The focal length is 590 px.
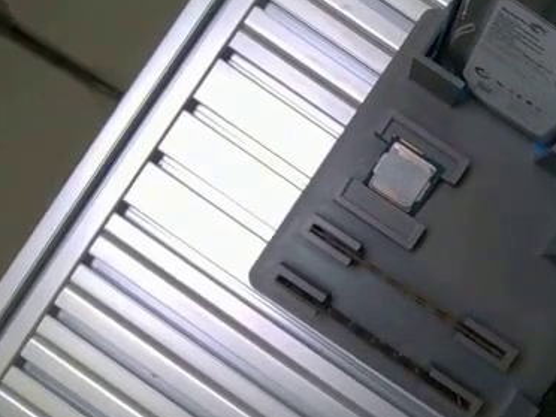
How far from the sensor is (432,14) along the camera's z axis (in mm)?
367

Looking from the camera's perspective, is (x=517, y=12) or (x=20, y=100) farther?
(x=20, y=100)

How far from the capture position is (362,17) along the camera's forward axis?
0.38 metres

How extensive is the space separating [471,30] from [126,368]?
0.934ft

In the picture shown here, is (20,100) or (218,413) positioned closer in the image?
(218,413)

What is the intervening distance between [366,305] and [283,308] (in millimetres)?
52

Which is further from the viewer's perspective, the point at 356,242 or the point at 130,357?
the point at 130,357

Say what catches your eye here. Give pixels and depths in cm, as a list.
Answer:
- ram [405,292]: 34.9 cm

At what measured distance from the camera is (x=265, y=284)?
0.36m

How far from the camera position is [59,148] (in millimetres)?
1172

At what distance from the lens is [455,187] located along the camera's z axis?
1.152 ft

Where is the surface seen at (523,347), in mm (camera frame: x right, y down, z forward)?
(149, 84, 337)

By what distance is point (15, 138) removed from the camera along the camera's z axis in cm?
119.7

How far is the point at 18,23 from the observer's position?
3.984ft

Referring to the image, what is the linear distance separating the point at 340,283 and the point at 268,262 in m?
0.05

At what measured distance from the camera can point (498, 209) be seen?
346mm

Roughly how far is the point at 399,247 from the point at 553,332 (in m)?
0.11

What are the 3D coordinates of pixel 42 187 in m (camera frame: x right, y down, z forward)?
(-0.433, -0.035, 1.169)
